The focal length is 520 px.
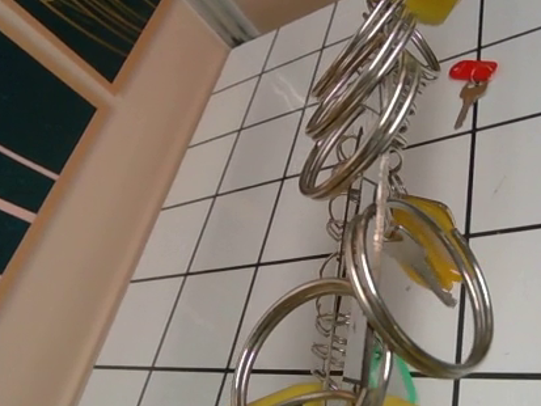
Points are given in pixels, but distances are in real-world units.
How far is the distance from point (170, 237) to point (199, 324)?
0.148 meters

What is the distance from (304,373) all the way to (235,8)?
63.7 cm

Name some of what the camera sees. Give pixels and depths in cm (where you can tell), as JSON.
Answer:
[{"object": "yellow key", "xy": [422, 246]}, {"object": "red key", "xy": [473, 73], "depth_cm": 43.5}]

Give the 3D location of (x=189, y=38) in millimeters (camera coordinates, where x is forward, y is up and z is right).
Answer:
(811, 249, -121)

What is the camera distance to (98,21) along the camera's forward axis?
2.277 ft

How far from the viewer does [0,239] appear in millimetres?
558

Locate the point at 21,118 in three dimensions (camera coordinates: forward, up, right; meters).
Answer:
(0.598, 0.092, -0.271)

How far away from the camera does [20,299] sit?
1.837 feet

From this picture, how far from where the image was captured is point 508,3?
0.465m

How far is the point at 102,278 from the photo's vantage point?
630 mm

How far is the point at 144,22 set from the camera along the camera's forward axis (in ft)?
2.463

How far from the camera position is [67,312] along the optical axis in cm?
59.3

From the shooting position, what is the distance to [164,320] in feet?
1.723

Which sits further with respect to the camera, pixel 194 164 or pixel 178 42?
pixel 178 42

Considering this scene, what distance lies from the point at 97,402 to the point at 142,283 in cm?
13.1

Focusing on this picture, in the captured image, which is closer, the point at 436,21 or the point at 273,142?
the point at 436,21

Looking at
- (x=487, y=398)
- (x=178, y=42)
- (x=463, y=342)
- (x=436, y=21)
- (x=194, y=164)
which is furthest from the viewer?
(x=178, y=42)

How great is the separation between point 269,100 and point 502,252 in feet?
1.267
